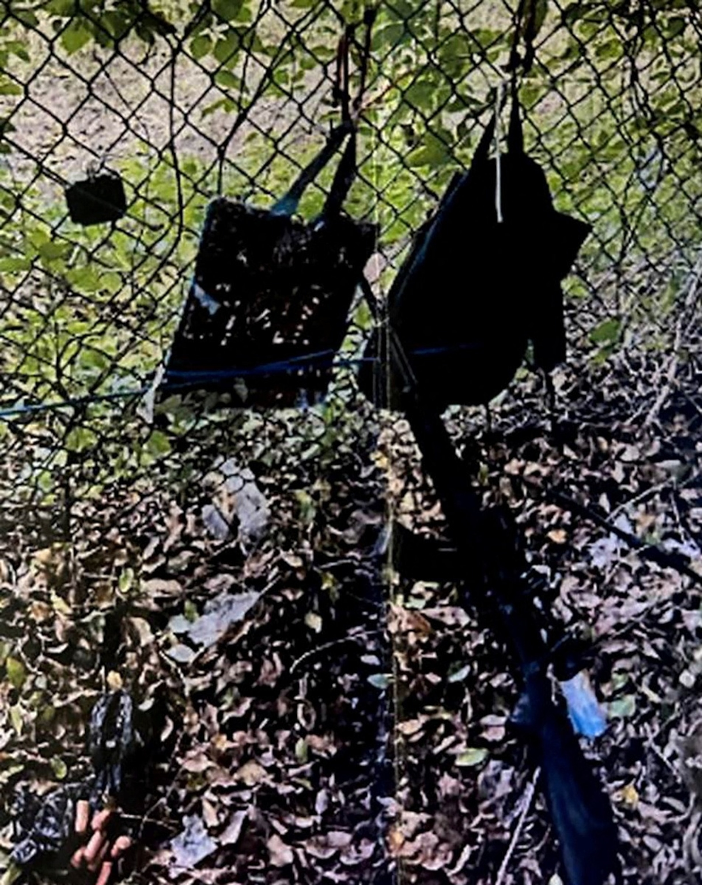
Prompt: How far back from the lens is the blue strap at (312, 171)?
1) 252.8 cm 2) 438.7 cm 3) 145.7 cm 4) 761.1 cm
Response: 1

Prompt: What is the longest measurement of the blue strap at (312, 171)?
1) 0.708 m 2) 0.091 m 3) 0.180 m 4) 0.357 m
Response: 3

